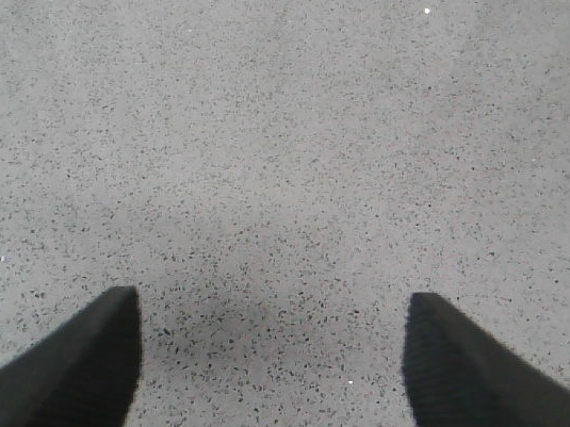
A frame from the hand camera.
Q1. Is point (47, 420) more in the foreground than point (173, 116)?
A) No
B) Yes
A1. B

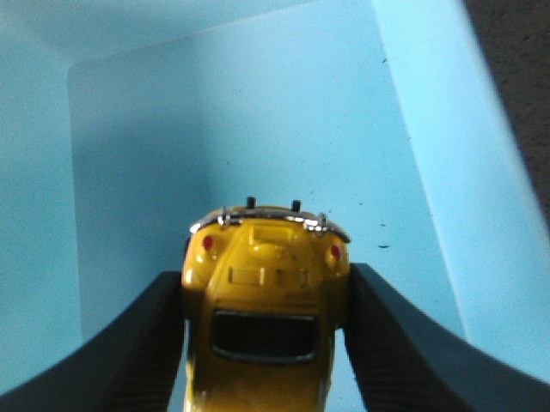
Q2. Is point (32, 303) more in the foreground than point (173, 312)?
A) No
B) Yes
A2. A

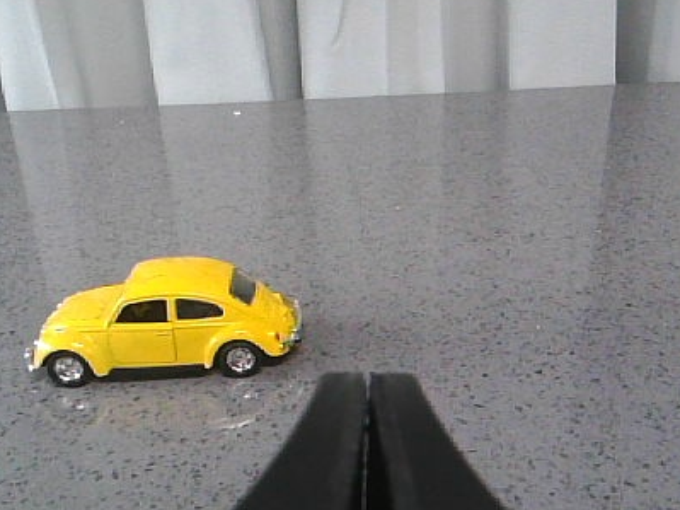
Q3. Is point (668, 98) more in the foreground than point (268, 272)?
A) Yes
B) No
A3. B

